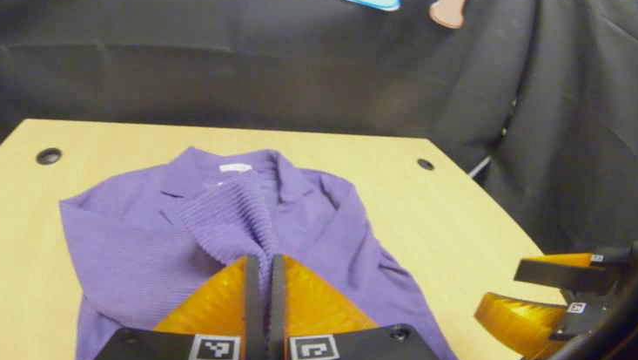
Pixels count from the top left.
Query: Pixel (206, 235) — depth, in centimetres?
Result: 15.6 centimetres
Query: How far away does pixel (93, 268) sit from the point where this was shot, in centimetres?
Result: 18.8 centimetres
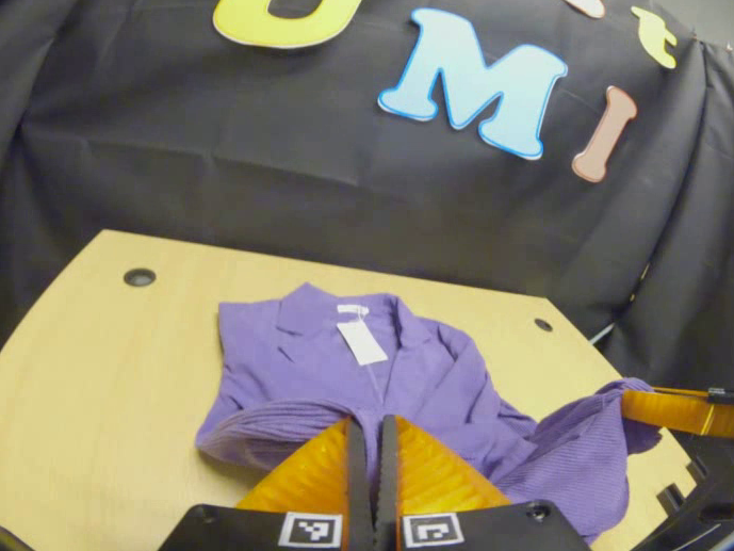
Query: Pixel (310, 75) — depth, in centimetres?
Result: 57.7 centimetres
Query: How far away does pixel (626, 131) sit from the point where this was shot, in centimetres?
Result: 67.9 centimetres
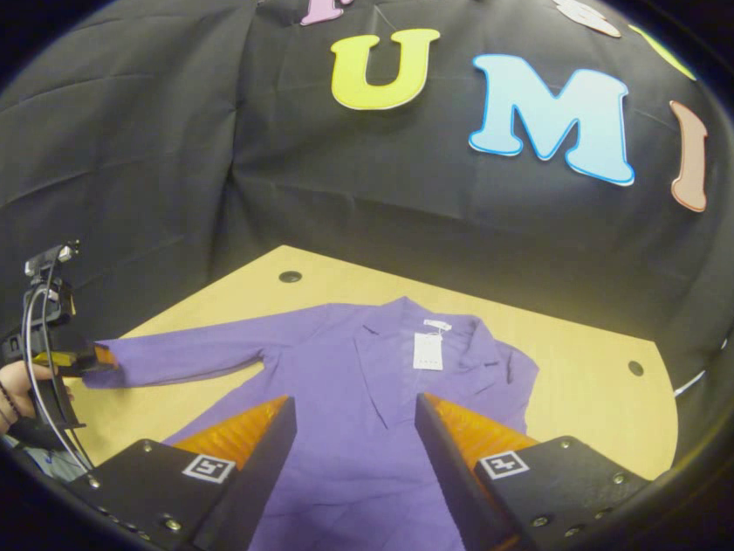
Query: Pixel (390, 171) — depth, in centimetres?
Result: 62.1 centimetres
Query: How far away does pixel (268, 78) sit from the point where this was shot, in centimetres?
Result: 63.3 centimetres
